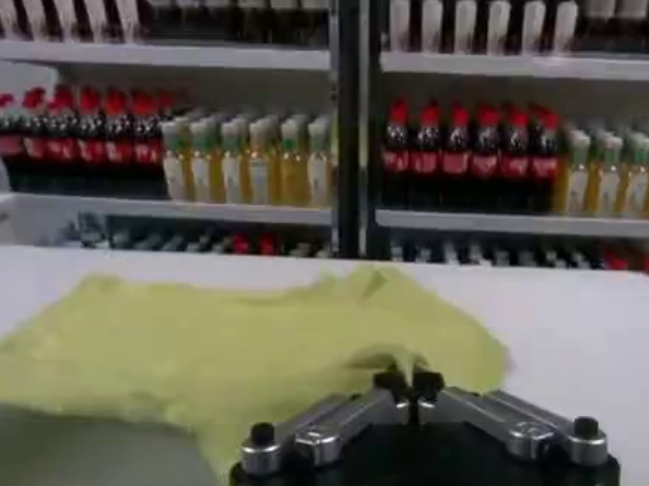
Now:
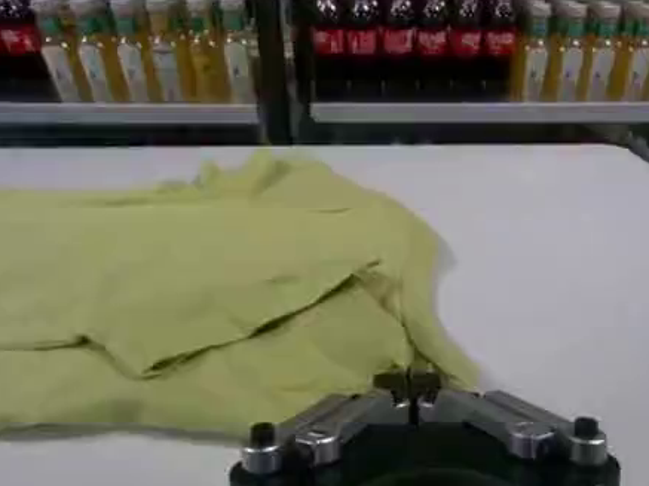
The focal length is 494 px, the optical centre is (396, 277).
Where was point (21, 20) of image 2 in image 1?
[152, 138]
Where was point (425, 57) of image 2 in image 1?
[478, 176]
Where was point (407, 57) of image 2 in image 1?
[462, 176]
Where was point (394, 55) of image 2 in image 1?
[451, 174]
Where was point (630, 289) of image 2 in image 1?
[641, 407]
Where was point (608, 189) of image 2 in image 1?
[632, 315]
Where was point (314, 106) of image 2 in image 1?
[379, 212]
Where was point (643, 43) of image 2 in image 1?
out of view
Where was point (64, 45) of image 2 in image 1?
[181, 157]
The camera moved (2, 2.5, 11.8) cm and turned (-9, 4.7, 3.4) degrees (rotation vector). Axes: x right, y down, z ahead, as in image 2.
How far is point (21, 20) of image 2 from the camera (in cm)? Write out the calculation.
In image 1: (152, 138)
Lens distortion: small
With the camera's turn undone = (152, 138) rotated by (9, -4.7, -3.4) degrees = (71, 58)
Disparity in x = 71 - 21 = 50 px
Pixels from centre = 71 - 396 = -325 px
Depth = (focal length · move right - pixels from centre · move ahead) / disparity = (494 · 2 - (-325) · 11.8) / 50 = (988 - (-3835)) / 50 = 4823 / 50 = 96.5 cm
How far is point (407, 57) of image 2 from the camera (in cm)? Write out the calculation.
In image 1: (462, 176)
Lens distortion: small
With the camera's turn undone = (462, 176) rotated by (9, -4.7, -3.4) degrees = (414, 90)
Disparity in y = 90 - 57 = 33 px
Pixels from centre = 90 - 277 = -187 px
Depth = (focal length · move down - pixels from centre · move ahead) / disparity = (494 · 2.5 - (-187) · 11.8) / 33 = (1235 - (-2206.6)) / 33 = 3441.6 / 33 = 104.3 cm
